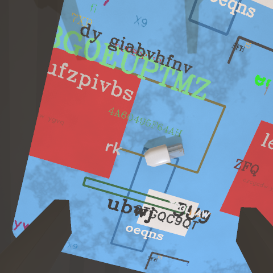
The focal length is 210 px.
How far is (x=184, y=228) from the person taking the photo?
0.23 m

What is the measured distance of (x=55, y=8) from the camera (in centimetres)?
18.3

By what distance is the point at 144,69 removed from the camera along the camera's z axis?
0.19 metres

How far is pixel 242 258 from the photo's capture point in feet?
0.79

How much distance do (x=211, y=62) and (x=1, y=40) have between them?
19.1 cm

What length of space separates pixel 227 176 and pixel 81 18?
0.688 ft

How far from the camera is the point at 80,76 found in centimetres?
19.5

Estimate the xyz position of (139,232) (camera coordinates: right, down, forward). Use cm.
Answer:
(0.4, 10.9, 23.3)

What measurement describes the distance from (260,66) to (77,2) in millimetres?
177

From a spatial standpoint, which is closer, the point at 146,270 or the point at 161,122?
the point at 161,122

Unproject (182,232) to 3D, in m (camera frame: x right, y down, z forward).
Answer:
(0.052, 0.110, 0.233)

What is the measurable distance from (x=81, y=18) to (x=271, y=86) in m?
0.19

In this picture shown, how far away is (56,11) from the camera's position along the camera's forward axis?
0.18m

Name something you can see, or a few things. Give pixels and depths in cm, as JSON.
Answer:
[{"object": "plug", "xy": [163, 154], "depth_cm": 19.8}]

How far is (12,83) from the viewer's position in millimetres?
197

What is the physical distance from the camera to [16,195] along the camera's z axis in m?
0.22
